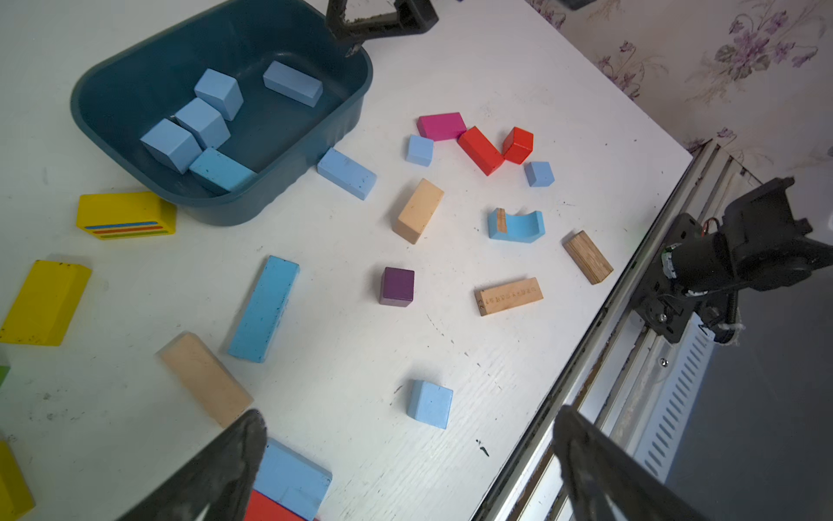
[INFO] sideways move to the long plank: Left 13.1 cm
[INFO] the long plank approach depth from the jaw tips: 15.1 cm
